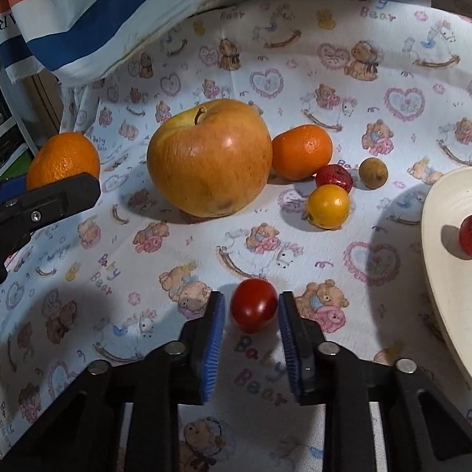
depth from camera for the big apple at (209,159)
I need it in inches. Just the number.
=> 5.3
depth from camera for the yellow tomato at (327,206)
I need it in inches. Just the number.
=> 5.9
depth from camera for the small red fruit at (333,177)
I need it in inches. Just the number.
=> 6.6
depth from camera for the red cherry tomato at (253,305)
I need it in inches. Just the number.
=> 4.6
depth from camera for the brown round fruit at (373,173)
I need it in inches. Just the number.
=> 6.7
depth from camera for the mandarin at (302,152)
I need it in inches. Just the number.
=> 6.8
